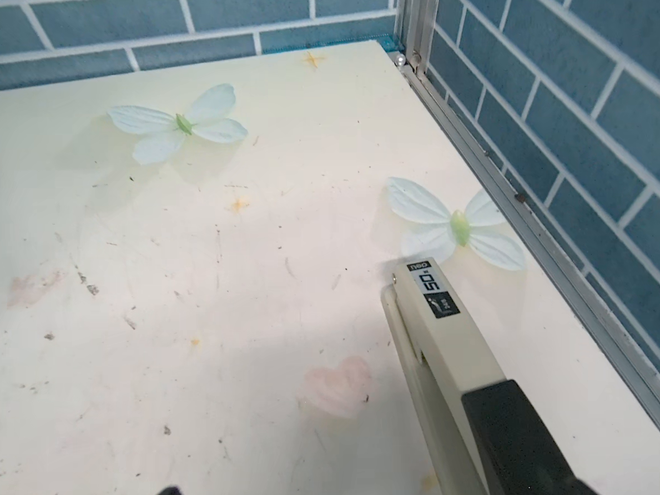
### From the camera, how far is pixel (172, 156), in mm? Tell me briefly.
It's about 319 mm away.

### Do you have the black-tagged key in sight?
no

